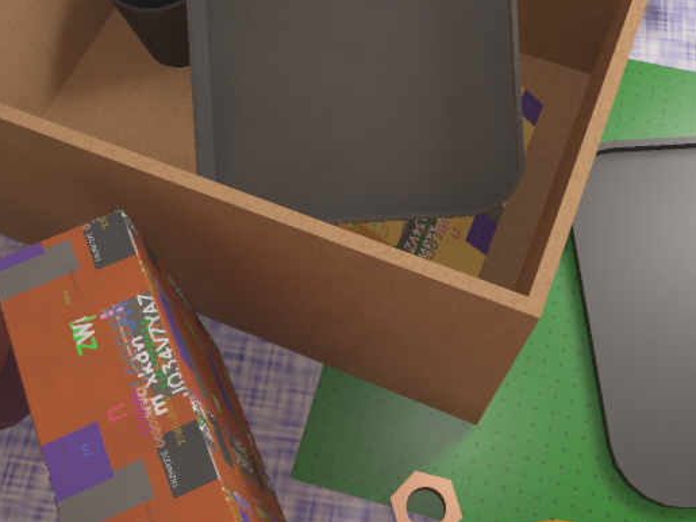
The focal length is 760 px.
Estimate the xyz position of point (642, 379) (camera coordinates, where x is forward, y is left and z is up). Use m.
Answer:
(0.501, -0.195, -0.078)

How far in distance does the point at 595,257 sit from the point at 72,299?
14.24 inches

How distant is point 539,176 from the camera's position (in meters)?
0.56

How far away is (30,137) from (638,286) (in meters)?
0.40

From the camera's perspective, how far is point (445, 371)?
0.41 m

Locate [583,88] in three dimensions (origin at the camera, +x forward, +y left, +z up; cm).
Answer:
(59.1, -18.4, 13.5)

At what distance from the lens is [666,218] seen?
54.5cm

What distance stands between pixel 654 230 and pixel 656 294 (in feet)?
0.16

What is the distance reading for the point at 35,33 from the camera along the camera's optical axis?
56.0 cm

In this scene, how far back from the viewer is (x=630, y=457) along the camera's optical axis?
48.2cm

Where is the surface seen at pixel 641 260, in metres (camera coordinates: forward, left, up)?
(0.533, -0.207, 0.001)

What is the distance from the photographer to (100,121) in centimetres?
59.8

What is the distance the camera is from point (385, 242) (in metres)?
0.45

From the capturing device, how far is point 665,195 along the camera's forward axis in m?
0.55

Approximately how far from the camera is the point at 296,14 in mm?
439
